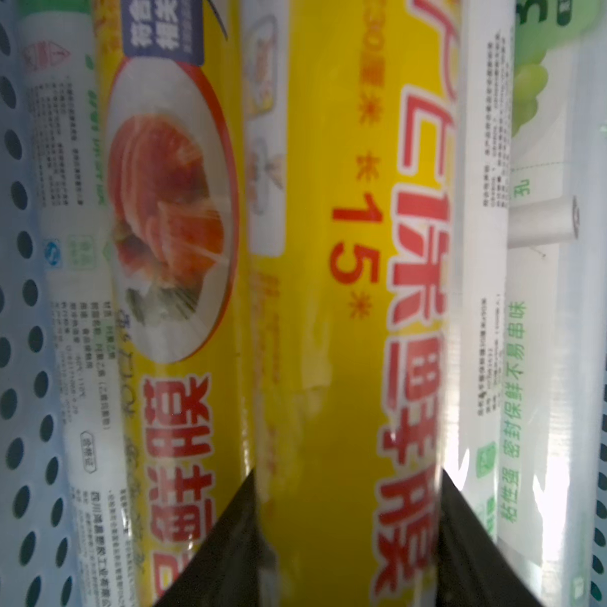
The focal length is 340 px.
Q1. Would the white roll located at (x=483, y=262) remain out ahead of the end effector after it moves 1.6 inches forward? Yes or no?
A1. No.

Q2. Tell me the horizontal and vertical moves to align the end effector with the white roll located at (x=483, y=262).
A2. Right 1.5 inches, up 2.0 inches.

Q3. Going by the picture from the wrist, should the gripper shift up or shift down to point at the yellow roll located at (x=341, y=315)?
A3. Up.

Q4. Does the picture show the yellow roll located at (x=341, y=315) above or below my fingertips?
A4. Above.

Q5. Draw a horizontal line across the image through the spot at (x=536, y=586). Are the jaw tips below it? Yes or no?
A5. No.

